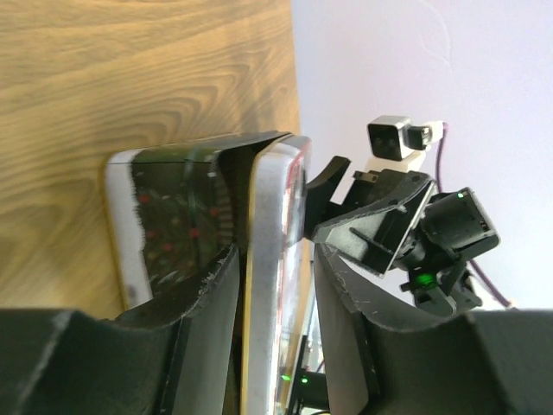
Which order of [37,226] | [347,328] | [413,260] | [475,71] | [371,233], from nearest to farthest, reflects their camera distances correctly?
[347,328] < [37,226] < [371,233] < [413,260] < [475,71]

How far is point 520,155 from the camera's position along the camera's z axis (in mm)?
639

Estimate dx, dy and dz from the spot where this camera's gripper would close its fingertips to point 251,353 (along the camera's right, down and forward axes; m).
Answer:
(-0.011, 0.052, 0.005)

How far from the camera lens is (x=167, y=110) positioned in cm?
20.7

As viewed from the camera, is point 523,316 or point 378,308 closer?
point 523,316

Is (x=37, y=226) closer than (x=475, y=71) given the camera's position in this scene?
Yes

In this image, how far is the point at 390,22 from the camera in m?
0.570

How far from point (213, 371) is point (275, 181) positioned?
76mm

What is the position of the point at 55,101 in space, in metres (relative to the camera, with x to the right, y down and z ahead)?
(-0.087, -0.040, 0.131)

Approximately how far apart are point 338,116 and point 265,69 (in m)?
0.293

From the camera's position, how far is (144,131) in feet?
0.608

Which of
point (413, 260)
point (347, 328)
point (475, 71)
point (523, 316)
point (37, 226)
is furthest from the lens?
point (475, 71)

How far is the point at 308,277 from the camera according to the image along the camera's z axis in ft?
2.490

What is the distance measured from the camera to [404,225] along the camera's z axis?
0.293 meters

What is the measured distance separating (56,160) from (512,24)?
673 millimetres

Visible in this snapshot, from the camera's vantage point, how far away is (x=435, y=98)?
61.8 cm

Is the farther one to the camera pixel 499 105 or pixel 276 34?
pixel 499 105

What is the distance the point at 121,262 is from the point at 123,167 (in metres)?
0.048

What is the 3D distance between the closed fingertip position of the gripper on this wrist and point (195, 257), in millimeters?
40

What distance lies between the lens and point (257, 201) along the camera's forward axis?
5.57 inches

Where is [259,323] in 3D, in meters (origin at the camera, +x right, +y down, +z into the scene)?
(-0.009, 0.054, 0.152)

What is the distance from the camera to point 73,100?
0.139 m

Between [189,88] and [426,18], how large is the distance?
50.2 centimetres

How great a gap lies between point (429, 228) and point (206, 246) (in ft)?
0.880

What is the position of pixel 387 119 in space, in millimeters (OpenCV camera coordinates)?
(116, -90, 361)

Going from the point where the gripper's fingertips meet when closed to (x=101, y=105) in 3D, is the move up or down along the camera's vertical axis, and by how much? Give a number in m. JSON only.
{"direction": "up", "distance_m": 0.063}

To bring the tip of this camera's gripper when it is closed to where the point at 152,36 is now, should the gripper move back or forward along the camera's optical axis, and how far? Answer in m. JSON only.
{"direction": "forward", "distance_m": 0.041}
